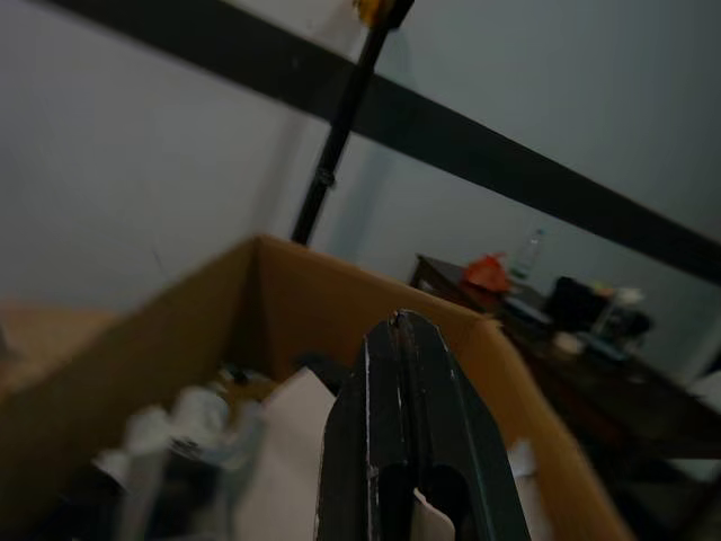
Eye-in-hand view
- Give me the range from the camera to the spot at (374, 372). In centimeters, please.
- 8.2 centimeters
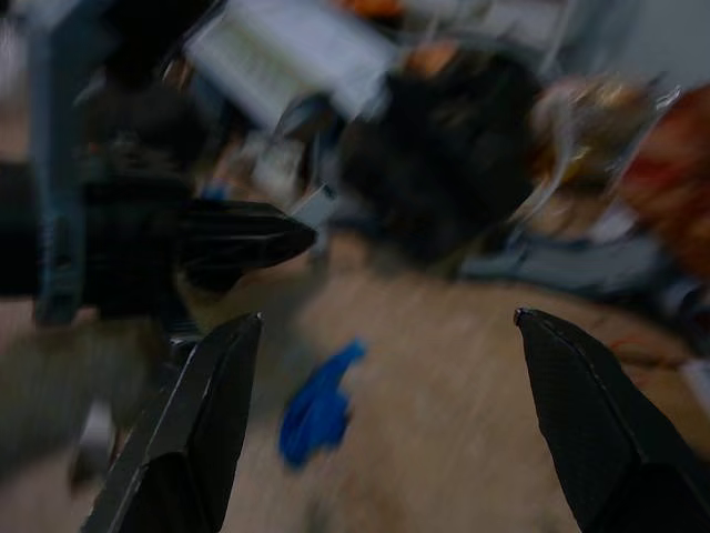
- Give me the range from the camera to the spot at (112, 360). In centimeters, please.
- 18.2 centimeters
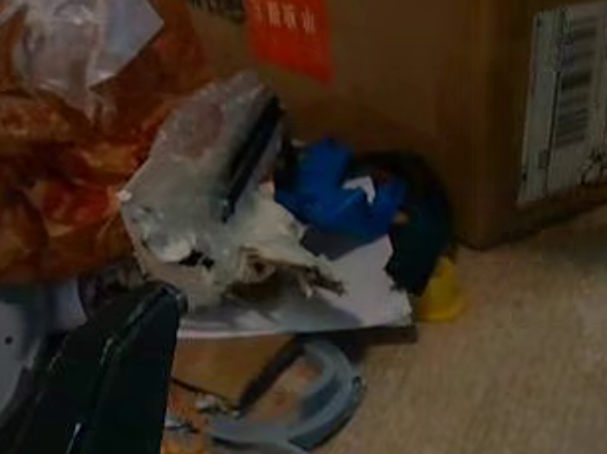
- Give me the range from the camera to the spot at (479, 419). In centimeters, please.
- 28.1 centimeters
